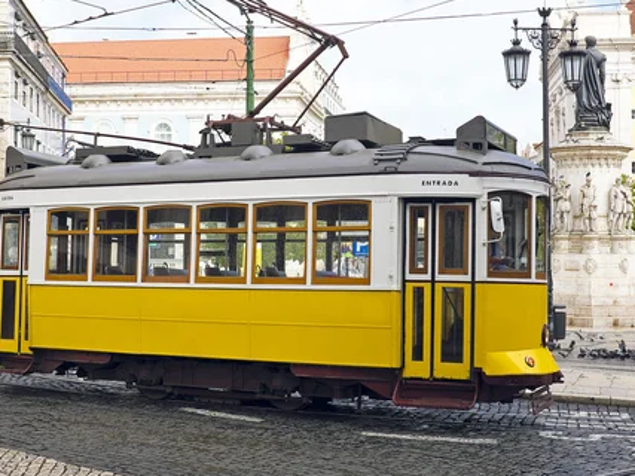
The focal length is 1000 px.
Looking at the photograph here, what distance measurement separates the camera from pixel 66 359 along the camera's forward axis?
510 inches

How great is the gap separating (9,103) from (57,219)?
115ft

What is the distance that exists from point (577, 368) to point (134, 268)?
27.9 ft

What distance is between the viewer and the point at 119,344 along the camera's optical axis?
12.5 metres

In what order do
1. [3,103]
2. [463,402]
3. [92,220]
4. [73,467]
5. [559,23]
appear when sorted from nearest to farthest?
[73,467] < [463,402] < [92,220] < [3,103] < [559,23]

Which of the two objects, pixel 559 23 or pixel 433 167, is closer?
pixel 433 167

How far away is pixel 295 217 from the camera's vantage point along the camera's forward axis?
11420mm

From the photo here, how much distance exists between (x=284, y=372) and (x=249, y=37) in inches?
411

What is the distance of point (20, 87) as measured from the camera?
162ft

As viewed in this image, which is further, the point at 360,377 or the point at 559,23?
the point at 559,23

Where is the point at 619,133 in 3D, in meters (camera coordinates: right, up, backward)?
(21.74, 7.57, -73.30)

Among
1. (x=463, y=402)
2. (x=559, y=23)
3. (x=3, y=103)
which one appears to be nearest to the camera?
(x=463, y=402)

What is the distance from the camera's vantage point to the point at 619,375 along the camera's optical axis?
16.0 meters

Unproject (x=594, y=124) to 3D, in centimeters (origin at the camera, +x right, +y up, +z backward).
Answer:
(757, 312, -2780)

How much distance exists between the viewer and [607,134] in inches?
1078

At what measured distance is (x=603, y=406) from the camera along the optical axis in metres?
13.2

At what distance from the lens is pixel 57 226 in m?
13.1

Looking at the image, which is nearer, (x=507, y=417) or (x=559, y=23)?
(x=507, y=417)

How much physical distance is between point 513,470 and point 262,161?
4.82 metres

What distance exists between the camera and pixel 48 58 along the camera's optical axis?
6150cm

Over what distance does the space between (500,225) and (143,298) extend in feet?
14.7

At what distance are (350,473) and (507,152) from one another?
491 cm

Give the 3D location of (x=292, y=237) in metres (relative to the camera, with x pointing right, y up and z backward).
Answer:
(-0.29, 0.01, -11.44)
